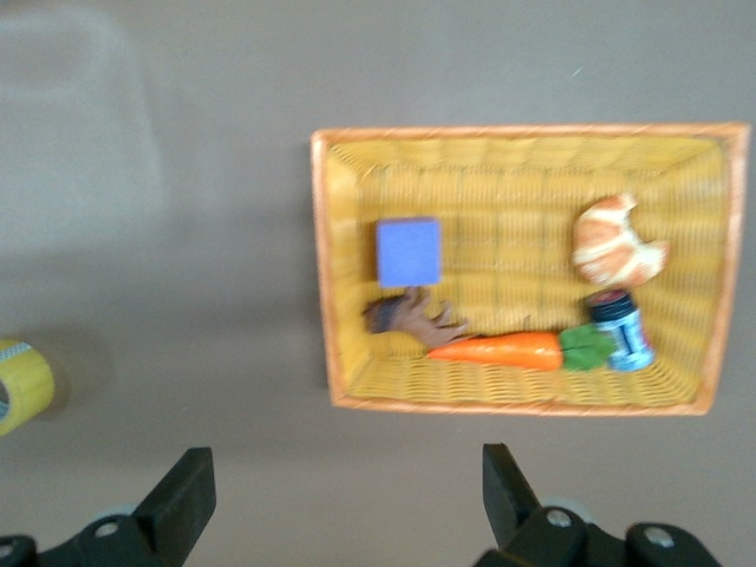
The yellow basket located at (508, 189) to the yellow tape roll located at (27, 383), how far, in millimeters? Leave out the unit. 597
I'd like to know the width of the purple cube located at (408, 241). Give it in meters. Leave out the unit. 0.060
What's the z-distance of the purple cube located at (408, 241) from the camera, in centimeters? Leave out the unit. 44.0
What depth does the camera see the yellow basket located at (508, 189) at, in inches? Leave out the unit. 18.9
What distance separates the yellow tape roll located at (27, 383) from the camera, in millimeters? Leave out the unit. 537
